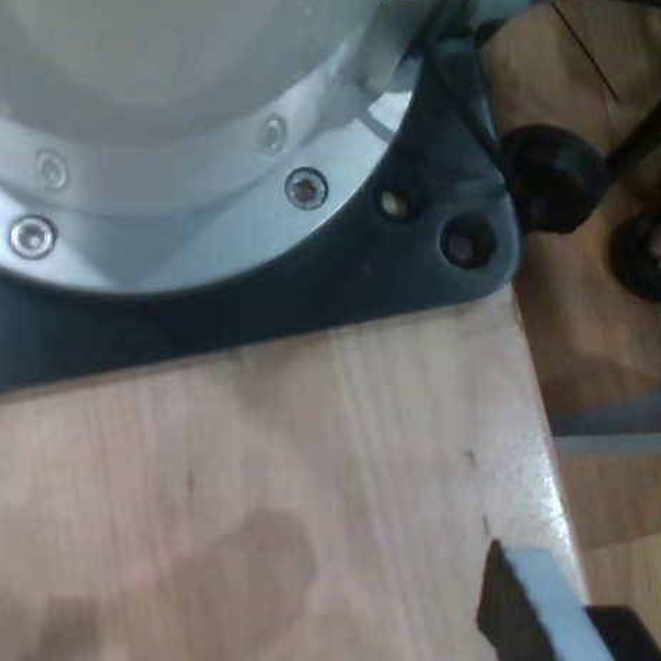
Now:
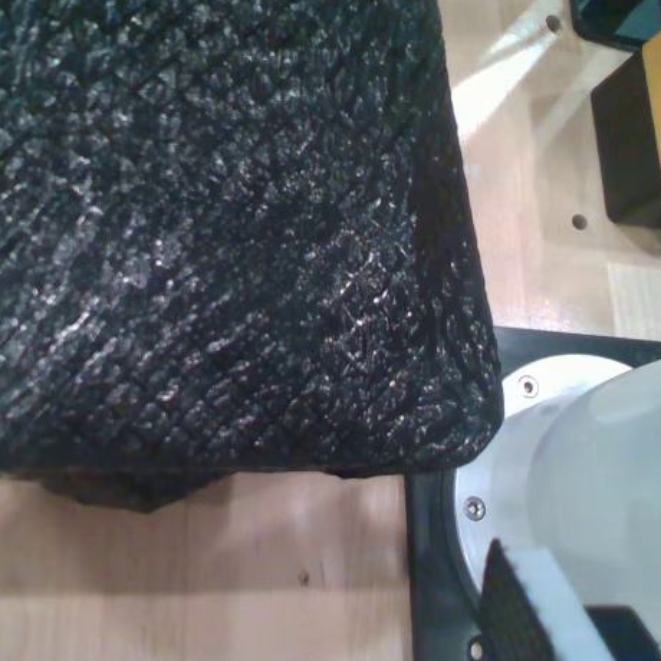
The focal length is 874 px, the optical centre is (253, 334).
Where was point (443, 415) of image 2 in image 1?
out of view
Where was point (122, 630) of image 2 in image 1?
out of view
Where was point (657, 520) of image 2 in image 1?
out of view
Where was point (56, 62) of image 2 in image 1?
out of view
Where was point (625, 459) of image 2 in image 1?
out of view
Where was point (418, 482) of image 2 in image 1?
out of view
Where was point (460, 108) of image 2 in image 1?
out of view
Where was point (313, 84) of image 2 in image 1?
out of view
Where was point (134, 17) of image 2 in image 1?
out of view
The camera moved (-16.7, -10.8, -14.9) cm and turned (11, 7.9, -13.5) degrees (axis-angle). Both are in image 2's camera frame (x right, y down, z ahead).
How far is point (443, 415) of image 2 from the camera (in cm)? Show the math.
In image 1: out of view, so can't triangulate
Depth: about 23.4 cm
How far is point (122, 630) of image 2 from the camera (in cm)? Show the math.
In image 1: out of view, so can't triangulate
Depth: about 28.7 cm
